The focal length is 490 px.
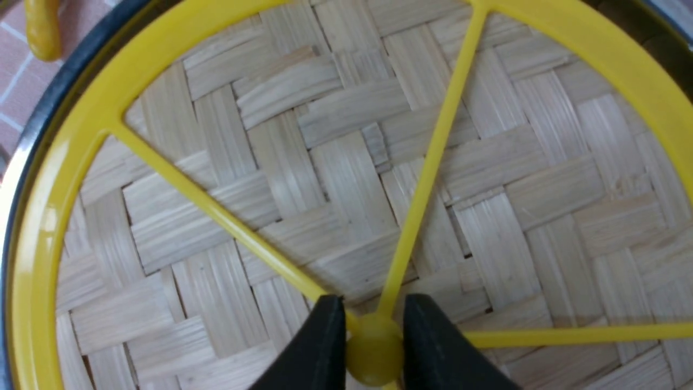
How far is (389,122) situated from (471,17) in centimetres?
3.8

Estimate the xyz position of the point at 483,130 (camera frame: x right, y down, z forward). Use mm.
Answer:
(35, -20, 134)

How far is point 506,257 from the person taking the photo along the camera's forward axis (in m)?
0.13

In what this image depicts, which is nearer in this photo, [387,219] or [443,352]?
[443,352]

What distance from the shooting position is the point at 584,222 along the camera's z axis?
0.13 metres

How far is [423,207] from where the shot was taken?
0.13 metres

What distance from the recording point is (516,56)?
5.45 inches

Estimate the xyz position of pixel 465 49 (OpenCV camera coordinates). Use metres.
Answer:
(0.030, -0.043, 0.138)

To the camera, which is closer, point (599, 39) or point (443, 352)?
point (443, 352)

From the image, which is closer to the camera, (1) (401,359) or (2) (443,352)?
(2) (443,352)

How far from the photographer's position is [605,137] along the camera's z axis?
0.434 feet

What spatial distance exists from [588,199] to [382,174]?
5.4cm

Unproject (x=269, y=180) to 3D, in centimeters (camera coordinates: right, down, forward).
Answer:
(-2.4, -0.7, 13.6)

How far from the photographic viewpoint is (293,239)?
0.14 meters

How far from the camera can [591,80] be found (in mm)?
137

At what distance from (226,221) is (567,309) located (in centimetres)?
9.4

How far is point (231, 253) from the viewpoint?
135mm

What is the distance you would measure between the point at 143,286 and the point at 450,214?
0.279 feet

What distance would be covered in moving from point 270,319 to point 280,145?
0.05m

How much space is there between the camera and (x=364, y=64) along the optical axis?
13.8cm

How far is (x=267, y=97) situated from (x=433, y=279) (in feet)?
0.22
